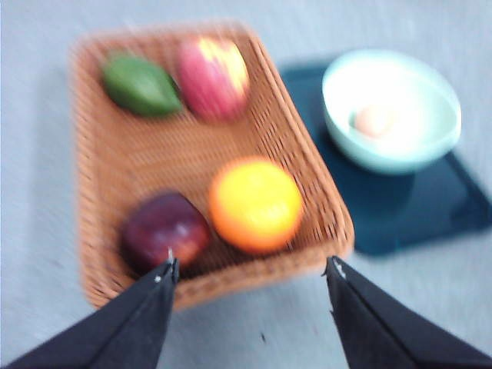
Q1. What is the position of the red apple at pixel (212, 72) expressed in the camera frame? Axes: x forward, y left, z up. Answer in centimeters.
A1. 33.7, 4.2, 10.7

